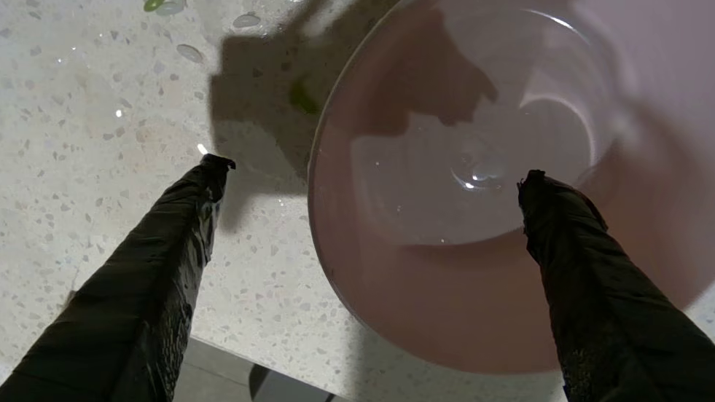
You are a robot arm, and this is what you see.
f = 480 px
Question: Is distance camera to the point at (478, 163) smaller than 0.29 m?
Answer: Yes

Question: Depth estimate for the point at (490, 350), please. Answer in a sentence.
Answer: The point at (490, 350) lies at roughly 0.165 m from the camera.

Question: checking depth order, the point at (307, 39) or the point at (400, 209) nearer the camera? Answer in a sentence.
Answer: Between the point at (400, 209) and the point at (307, 39), the nearer to the camera turns out to be the point at (307, 39).

Question: Is it more than 0.079 m from the camera to the point at (65, 109)?
Answer: Yes

Question: How much distance separates the camera from the point at (37, 44)? Answer in a sentence.
Answer: The camera's distance to the point at (37, 44) comes out to 0.151 m.

Question: Camera-to-point at (408, 268) range? Answer in a sentence.
Answer: In this image, the depth of the point at (408, 268) is roughly 0.184 m.

Question: Not the pixel distance, the real one: how far is the point at (65, 109) from the point at (307, 39)? Answer in a sentence.
Answer: The estimated distance from the point at (307, 39) to the point at (65, 109) is 0.089 m.

